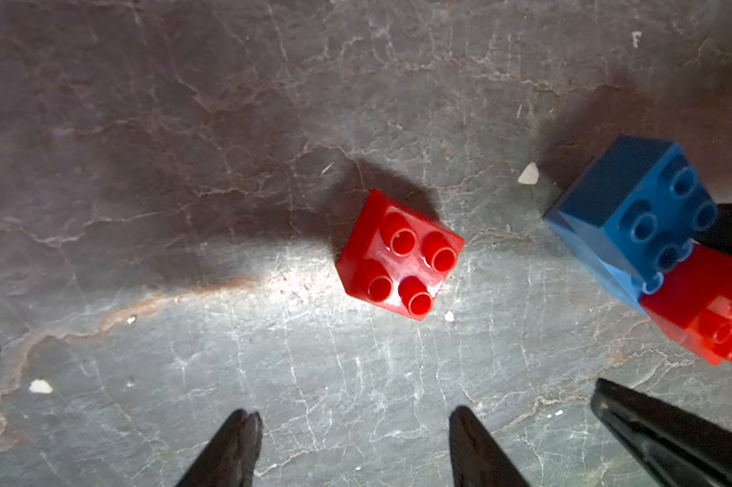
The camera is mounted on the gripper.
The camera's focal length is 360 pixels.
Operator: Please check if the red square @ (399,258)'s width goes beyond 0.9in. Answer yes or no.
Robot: Yes
